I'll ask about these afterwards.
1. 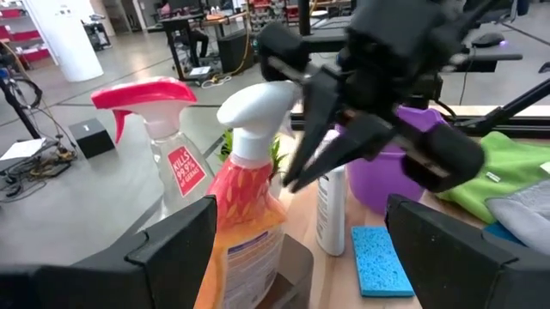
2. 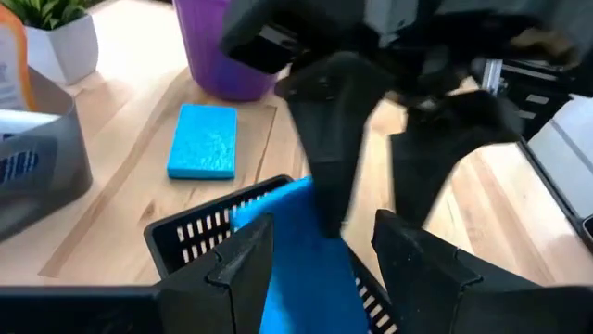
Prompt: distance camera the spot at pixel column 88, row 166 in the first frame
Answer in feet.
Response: 8.3 feet

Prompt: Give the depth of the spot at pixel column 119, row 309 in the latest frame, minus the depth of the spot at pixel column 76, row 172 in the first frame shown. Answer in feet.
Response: -7.9 feet

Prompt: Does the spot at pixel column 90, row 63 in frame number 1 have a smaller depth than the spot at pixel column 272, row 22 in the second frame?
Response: Nope

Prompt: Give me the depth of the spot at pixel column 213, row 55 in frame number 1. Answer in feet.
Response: 16.0 feet

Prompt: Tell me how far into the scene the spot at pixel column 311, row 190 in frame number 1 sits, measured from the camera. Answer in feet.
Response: 1.7 feet

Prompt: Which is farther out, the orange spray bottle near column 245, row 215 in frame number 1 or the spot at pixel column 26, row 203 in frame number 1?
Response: The spot at pixel column 26, row 203 in frame number 1

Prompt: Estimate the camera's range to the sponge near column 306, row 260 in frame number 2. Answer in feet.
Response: 0.5 feet

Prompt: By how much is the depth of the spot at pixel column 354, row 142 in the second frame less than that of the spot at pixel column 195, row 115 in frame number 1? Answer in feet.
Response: 10.3 feet

